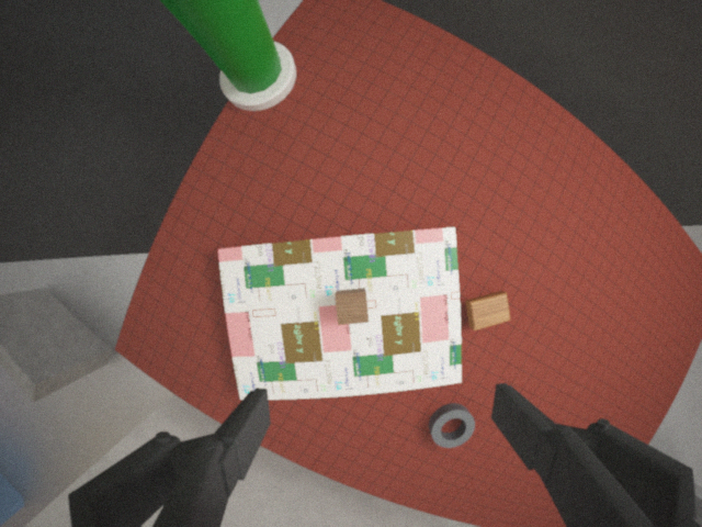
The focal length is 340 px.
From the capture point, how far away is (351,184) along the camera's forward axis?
360 millimetres

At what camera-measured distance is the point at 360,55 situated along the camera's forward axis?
0.351 meters

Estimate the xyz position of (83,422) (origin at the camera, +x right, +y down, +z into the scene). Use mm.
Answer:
(-1381, 820, 1225)

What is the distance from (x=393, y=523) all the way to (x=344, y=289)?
771 mm

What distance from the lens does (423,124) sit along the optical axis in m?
0.356

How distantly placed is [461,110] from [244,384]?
0.400 metres

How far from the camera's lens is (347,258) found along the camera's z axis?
0.338 m

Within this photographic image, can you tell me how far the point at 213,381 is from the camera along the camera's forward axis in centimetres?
37.3

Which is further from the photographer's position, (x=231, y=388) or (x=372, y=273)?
(x=231, y=388)

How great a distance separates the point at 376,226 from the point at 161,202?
0.664 metres

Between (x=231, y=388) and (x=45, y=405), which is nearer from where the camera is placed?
(x=231, y=388)

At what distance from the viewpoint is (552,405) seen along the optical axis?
376 millimetres

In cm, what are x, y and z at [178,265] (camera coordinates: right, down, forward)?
(-20.5, 0.2, 36.5)

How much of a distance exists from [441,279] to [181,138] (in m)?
0.692

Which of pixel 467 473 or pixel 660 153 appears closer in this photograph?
pixel 467 473

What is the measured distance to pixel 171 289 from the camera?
367 mm

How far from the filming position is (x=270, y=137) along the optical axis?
0.357 metres
